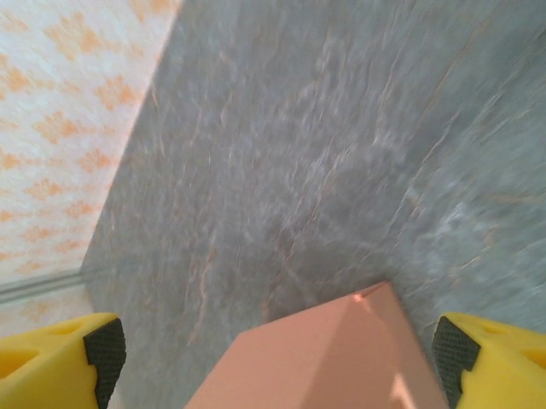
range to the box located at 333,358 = 186 millimeters
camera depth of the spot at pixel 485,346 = 71 millimeters
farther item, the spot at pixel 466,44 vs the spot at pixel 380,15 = the spot at pixel 380,15
